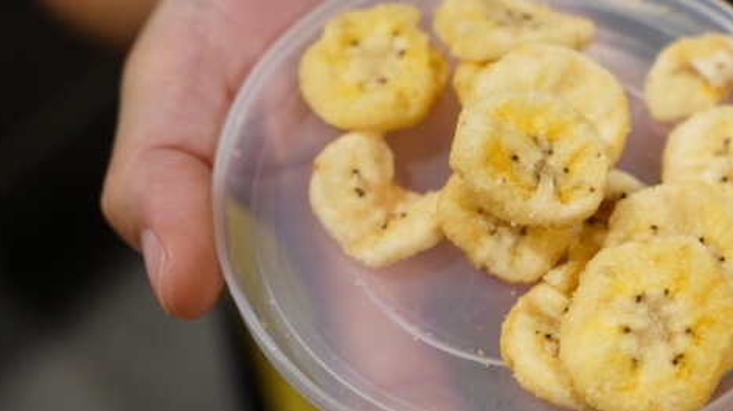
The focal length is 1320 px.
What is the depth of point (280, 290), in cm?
24.8
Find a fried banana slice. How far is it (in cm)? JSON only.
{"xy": [651, 329], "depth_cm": 23.0}
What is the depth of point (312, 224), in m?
0.259
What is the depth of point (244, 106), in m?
0.266
